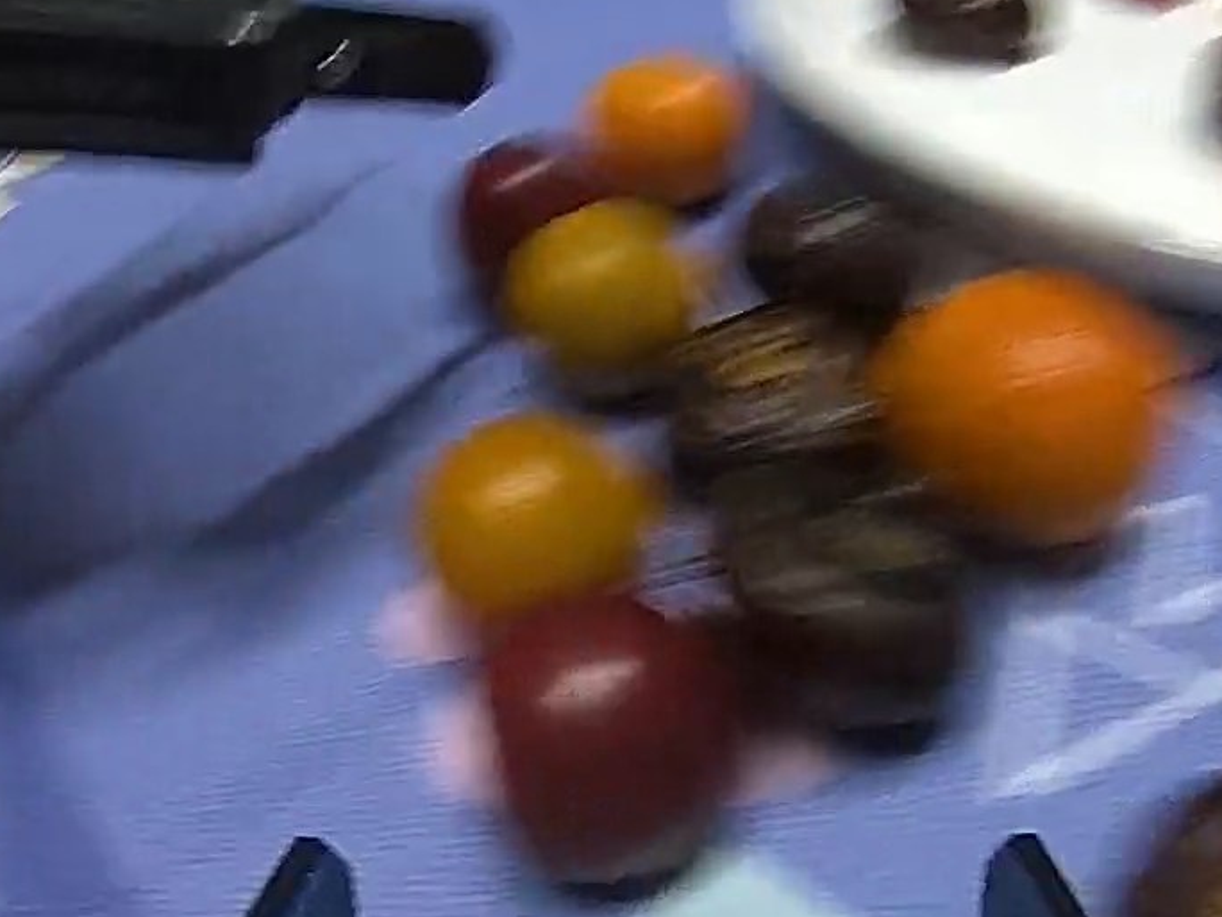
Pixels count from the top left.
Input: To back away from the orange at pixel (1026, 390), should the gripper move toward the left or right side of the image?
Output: left
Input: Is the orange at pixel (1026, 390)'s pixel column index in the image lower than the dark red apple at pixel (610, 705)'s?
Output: no
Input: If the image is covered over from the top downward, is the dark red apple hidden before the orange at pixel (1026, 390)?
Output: no
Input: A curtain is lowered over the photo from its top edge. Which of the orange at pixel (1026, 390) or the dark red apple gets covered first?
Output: the orange
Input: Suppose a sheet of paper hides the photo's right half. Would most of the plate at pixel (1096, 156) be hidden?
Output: yes
